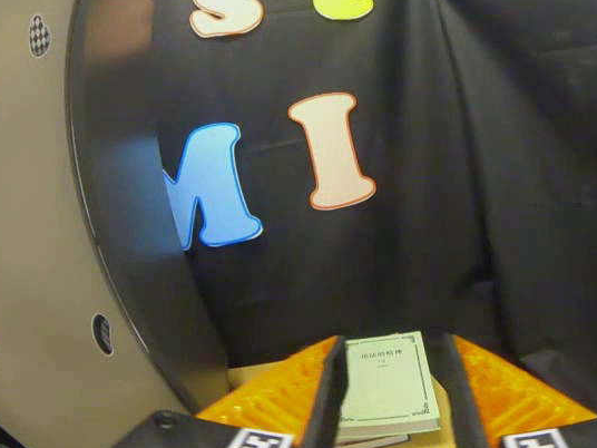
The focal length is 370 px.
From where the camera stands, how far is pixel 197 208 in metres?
0.76

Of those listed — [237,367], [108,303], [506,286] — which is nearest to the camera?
[108,303]

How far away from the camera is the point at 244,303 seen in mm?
815

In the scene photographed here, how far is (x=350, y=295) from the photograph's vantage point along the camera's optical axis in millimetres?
851

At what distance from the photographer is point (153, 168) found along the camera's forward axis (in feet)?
1.81

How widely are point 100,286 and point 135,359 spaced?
3.66 inches

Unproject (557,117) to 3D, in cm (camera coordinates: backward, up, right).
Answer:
(-55.9, 24.6, 52.0)

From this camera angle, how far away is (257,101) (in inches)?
30.47

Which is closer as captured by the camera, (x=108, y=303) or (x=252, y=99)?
(x=108, y=303)

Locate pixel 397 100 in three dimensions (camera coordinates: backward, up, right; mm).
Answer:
(-816, 348, 235)

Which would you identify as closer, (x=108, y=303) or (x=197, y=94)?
(x=108, y=303)

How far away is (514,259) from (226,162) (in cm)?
67.9

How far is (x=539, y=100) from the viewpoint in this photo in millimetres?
590

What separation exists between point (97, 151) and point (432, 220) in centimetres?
73.3

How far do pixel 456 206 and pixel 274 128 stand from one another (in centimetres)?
47.5

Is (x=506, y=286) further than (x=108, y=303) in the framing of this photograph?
Yes

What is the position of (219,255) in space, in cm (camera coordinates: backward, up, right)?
(-78.9, -8.1, -17.8)

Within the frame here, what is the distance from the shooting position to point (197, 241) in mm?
772

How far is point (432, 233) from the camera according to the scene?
825 millimetres

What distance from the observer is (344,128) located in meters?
0.81

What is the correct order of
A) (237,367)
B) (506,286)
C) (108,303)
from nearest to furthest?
(108,303), (506,286), (237,367)

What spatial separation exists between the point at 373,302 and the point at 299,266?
21.6cm

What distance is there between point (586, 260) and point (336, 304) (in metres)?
0.58
